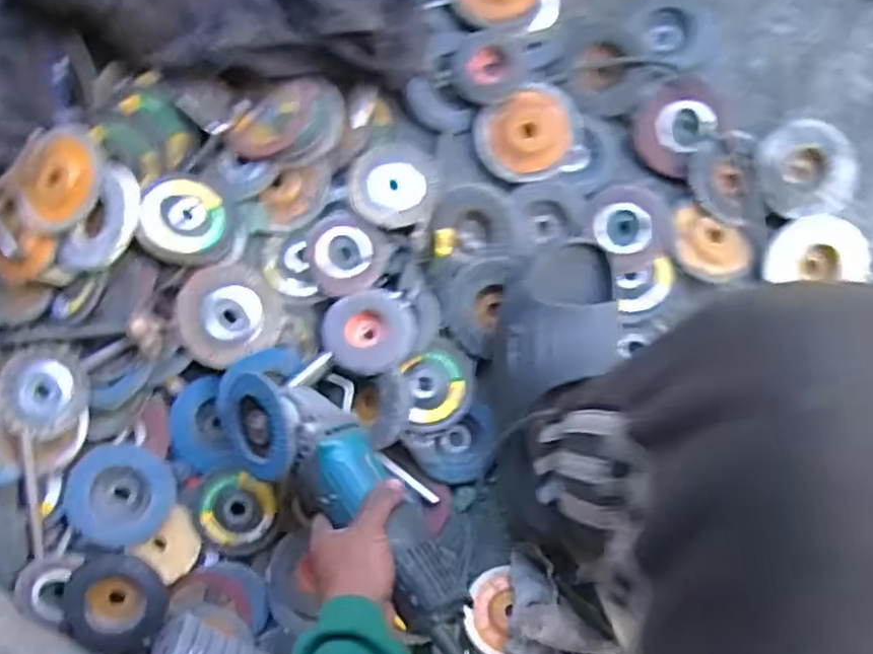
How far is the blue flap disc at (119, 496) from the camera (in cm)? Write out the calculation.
Endpoints: (63, 496), (177, 496)
Physical size: about 11.0 cm
Size in pixels = 177 - 63 = 114 px
Focal length: about 760 px
Distance = focal length * physical size / size in pixels = 760 * 11.0 / 114 = 73.3 cm
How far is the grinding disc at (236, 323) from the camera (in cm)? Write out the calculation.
Endpoints: (172, 315), (285, 315)
Physical size: about 10.9 cm
Size in pixels = 285 - 172 = 113 px
Distance = focal length * physical size / size in pixels = 760 * 10.9 / 113 = 73.3 cm
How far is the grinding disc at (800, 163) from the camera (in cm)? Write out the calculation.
Endpoints: (754, 168), (859, 168)
Physical size: about 10.4 cm
Size in pixels = 859 - 754 = 105 px
Distance = focal length * physical size / size in pixels = 760 * 10.4 / 105 = 75.3 cm
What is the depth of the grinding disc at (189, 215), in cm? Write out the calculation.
Endpoints: (138, 222), (231, 222)
Physical size: about 8.8 cm
Size in pixels = 231 - 138 = 93 px
Distance = focal length * physical size / size in pixels = 760 * 8.8 / 93 = 71.9 cm
